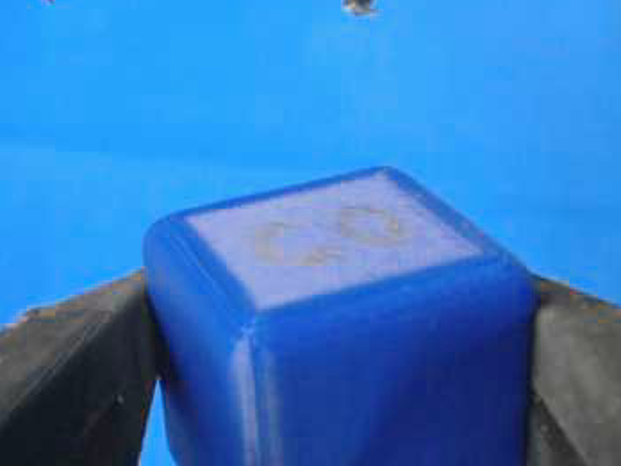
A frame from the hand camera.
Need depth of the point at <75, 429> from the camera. Depth: 11.6 centimeters.
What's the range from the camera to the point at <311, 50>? Looks like 61.0 centimeters.
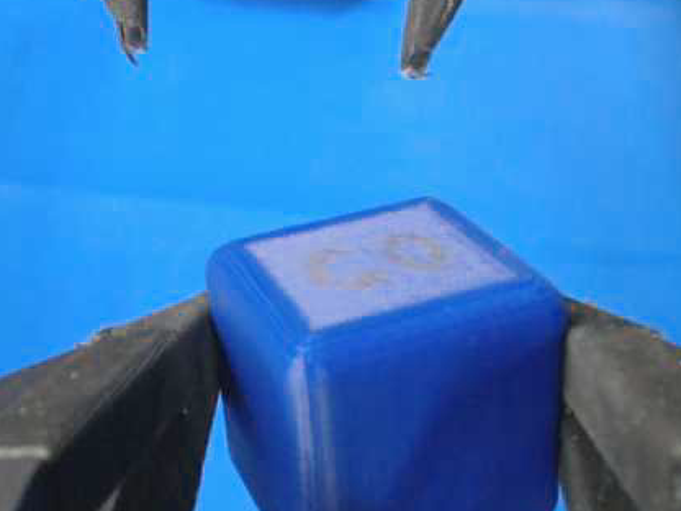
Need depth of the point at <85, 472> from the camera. Depth: 9.9 centimeters.
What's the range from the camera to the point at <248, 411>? Looks like 14.6 centimeters.
